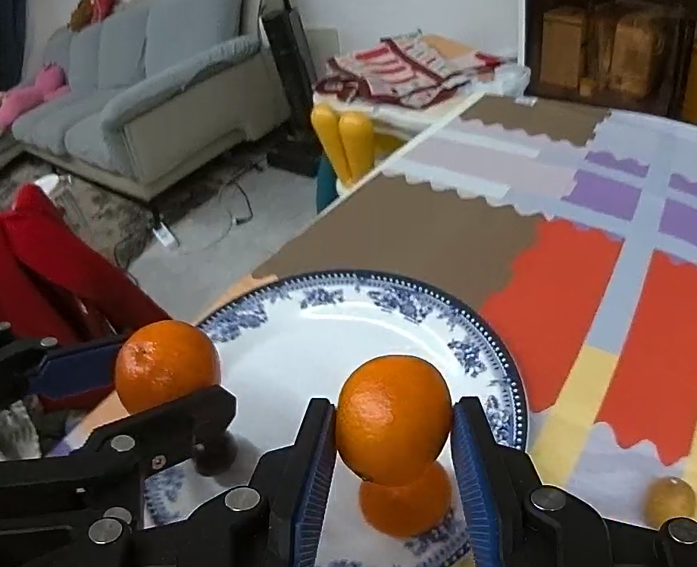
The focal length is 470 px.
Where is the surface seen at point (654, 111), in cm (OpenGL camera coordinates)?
(80.0, 46.5, -98.4)

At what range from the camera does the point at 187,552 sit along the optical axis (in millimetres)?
63

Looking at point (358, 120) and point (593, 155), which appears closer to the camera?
point (593, 155)

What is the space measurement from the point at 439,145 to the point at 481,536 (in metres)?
0.453

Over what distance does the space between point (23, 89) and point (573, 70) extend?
378.3 centimetres

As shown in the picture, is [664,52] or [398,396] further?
[664,52]

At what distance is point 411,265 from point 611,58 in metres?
1.102

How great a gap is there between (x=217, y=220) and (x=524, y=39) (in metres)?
1.295

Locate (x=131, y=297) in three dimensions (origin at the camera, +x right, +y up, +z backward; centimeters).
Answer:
(-22.5, -1.4, -44.7)

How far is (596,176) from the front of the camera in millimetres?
398

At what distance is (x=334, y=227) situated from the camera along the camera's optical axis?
1.279ft

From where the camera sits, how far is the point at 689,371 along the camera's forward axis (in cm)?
22.9

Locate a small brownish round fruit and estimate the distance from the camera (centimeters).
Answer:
(671,501), 16.0 centimeters

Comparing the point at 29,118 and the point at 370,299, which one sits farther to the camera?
the point at 29,118

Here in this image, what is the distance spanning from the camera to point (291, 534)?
0.073 m

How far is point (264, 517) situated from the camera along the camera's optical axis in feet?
0.253

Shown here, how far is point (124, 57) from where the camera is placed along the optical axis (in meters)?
2.329

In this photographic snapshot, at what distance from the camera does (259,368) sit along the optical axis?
0.936 feet
